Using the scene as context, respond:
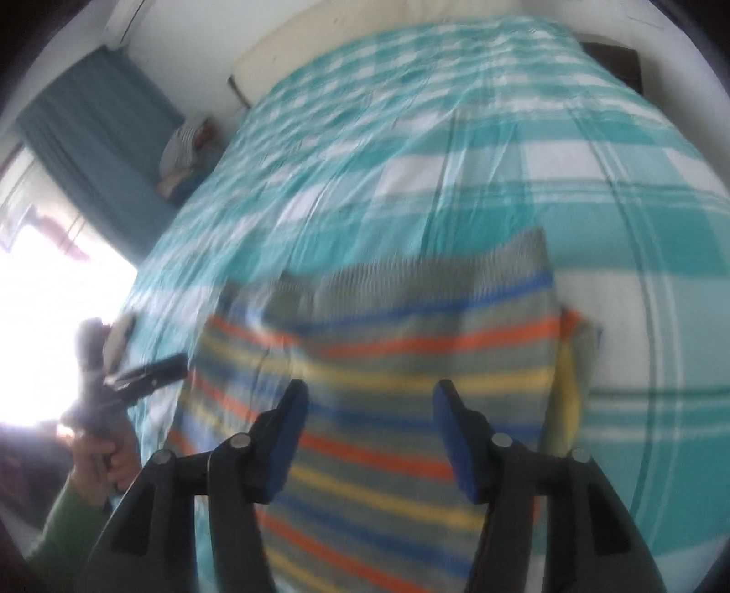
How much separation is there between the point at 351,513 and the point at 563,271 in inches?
8.21

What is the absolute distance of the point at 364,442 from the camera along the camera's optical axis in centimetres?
16.7

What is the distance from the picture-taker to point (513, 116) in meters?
0.258

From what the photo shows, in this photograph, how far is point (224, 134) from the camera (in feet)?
5.602

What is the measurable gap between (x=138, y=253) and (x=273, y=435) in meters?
2.133

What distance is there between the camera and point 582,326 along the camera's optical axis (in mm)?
121

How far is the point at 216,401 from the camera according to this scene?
26.2 centimetres

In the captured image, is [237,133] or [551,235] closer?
[551,235]

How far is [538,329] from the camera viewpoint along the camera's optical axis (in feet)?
0.438

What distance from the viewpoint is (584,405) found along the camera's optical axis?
110 millimetres

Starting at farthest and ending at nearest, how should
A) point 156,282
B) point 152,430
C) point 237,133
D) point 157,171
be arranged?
point 157,171
point 237,133
point 156,282
point 152,430

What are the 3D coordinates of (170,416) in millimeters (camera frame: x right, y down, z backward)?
(-287, 149, -315)

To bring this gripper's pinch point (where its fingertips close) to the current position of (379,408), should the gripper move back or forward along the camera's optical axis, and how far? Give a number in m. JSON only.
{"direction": "forward", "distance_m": 0.044}

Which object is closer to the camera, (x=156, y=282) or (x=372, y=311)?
(x=372, y=311)

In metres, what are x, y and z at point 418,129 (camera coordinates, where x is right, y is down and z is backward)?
(0.074, -0.270, -0.343)

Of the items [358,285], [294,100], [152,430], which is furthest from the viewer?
[294,100]

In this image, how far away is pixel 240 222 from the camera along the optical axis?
49.7 cm

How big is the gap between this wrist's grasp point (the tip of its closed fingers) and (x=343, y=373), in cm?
7.1

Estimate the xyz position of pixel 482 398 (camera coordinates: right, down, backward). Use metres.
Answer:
(0.064, 0.047, -0.142)

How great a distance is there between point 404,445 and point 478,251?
0.143 metres

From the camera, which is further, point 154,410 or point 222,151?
point 222,151

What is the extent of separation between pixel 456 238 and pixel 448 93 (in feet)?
1.386

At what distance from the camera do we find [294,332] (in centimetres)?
24.6

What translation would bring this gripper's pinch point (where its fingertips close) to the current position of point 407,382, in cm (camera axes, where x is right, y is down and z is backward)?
(2.4, 0.7, -4.3)

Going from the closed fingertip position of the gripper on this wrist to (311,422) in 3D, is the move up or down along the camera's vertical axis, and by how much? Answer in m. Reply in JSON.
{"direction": "down", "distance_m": 0.043}

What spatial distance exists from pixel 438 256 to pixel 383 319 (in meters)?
0.060

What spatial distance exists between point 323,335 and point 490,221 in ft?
0.531
